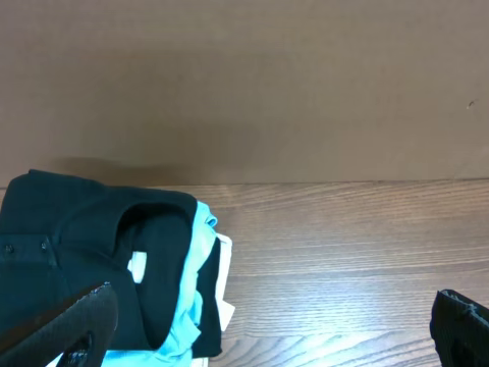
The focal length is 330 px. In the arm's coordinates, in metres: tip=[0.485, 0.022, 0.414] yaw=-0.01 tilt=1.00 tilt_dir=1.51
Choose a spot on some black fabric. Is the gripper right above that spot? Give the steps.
Black fabric: at (74, 223)
Going straight down, the gripper lands at: (250, 366)
Gap right in the image ≈ -0.186 m
Gap up in the image ≈ 0.116 m
Image right, in the arm's axes = (cos(yaw), sin(yaw)) = (cos(-0.01), sin(-0.01)) = (1.000, -0.010)
Image up, in the arm's axes = (-sin(yaw), cos(yaw)) = (0.010, 1.000)
Move = gap right * image right + gap up * image up = -0.186 * (1.000, -0.010) + 0.116 * (0.010, 1.000) = (-0.185, 0.118) m
Goal = tip + move = (0.485, 0.022) + (-0.185, 0.118) = (0.300, 0.140) m
Distance to move = sqrt((-0.185)^2 + 0.118^2) = 0.219 m
Lined up (within 0.02 m)? 0.219 >= 0.02, so no
